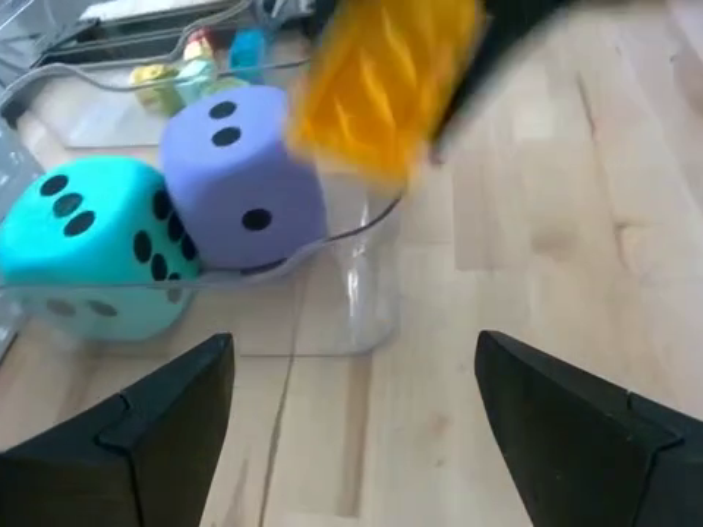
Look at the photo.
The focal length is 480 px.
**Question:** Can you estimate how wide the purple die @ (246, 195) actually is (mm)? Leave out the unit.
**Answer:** 68

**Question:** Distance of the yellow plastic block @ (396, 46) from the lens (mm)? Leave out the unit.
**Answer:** 110

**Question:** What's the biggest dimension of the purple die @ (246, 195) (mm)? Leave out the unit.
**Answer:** 106

